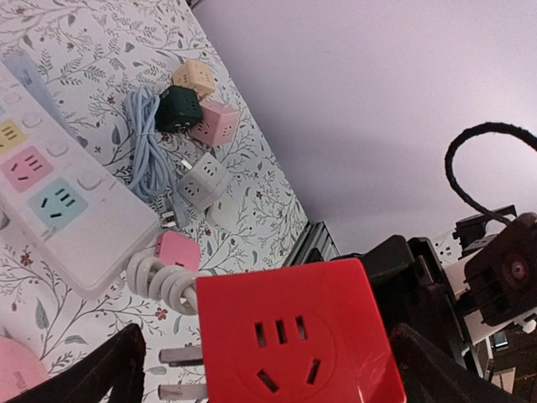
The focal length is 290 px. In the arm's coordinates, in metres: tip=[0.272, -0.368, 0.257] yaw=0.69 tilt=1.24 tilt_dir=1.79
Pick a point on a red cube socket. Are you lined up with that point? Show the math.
Red cube socket: pixel (291, 335)
Going straight down, the gripper lands at: (266, 345)
Gap right in the image ≈ -0.011 m (as if seen from straight overhead; perspective puts the point's pixel right of the landing spot)
Gap up in the image ≈ 0.003 m
Image right, in the arm's axes = (cos(yaw), sin(yaw)) = (cos(0.69), sin(0.69)) = (0.771, 0.637)
Image up, in the arm's axes = (-sin(yaw), cos(yaw)) = (-0.637, 0.771)
Move = gap right * image right + gap up * image up = -0.011 * (0.771, 0.637) + 0.003 * (-0.637, 0.771) = (-0.010, -0.005) m
New position = tip + move = (0.272, -0.368) + (-0.010, -0.005) = (0.262, -0.373) m
Distance to move = sqrt((-0.010)^2 + (-0.005)^2) = 0.011 m
Lined up (within 0.02 m)? 0.011 < 0.02, so yes
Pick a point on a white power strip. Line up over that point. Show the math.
White power strip: pixel (86, 222)
Going straight down, the gripper lands at: (266, 345)
Gap right in the image ≈ -0.040 m
Gap up in the image ≈ 0.068 m
Image right, in the arm's axes = (cos(yaw), sin(yaw)) = (cos(0.69), sin(0.69)) = (0.771, 0.637)
Image up, in the arm's axes = (-sin(yaw), cos(yaw)) = (-0.637, 0.771)
Move = gap right * image right + gap up * image up = -0.040 * (0.771, 0.637) + 0.068 * (-0.637, 0.771) = (-0.074, 0.027) m
New position = tip + move = (0.272, -0.368) + (-0.074, 0.027) = (0.198, -0.341) m
Distance to move = sqrt((-0.074)^2 + 0.027^2) = 0.079 m
Lined up before the move (within 0.02 m)? 0.079 >= 0.02, so no
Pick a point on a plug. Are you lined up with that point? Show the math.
Plug: pixel (204, 184)
Going straight down, the gripper lands at: (266, 345)
Gap right in the image ≈ 0.117 m (as if seen from straight overhead; perspective puts the point's pixel left of the landing spot)
Gap up in the image ≈ 0.220 m
Image right, in the arm's axes = (cos(yaw), sin(yaw)) = (cos(0.69), sin(0.69)) = (0.771, 0.637)
Image up, in the arm's axes = (-sin(yaw), cos(yaw)) = (-0.637, 0.771)
Move = gap right * image right + gap up * image up = 0.117 * (0.771, 0.637) + 0.220 * (-0.637, 0.771) = (-0.050, 0.244) m
New position = tip + move = (0.272, -0.368) + (-0.050, 0.244) = (0.222, -0.124) m
Distance to move = sqrt((-0.050)^2 + 0.244^2) = 0.249 m
Lined up (within 0.02 m)? 0.249 >= 0.02, so no
